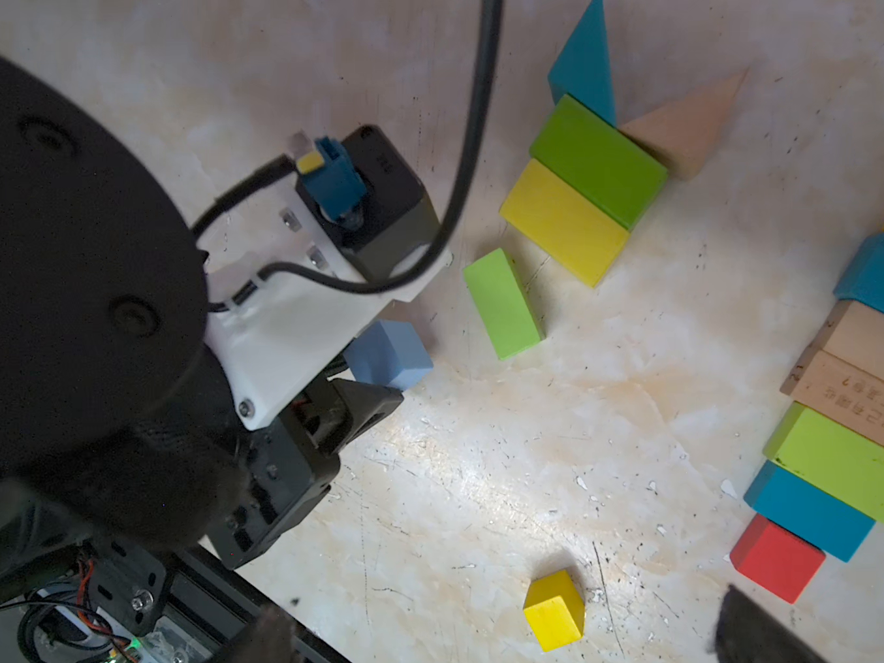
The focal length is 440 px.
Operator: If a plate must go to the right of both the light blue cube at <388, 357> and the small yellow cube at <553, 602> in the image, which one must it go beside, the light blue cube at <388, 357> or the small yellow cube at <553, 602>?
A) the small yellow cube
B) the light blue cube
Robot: A
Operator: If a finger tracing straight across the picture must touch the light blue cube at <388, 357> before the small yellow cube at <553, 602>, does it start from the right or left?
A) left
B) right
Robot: A
